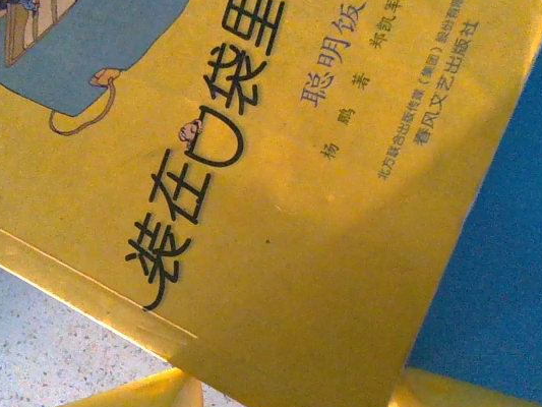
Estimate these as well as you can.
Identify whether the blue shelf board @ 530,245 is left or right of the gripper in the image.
right
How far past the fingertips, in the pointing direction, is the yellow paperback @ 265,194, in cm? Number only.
1.3
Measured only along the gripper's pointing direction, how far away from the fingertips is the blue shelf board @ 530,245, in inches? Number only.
0.8
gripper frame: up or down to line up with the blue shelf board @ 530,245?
up
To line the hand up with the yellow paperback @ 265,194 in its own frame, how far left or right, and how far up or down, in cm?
left: 0.6, then up: 4.3
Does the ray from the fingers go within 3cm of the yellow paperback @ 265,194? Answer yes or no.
No
